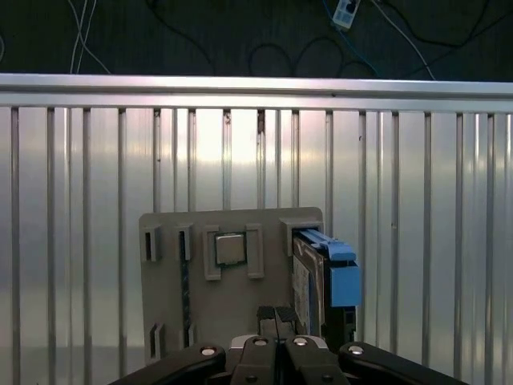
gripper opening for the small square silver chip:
1.3 inches
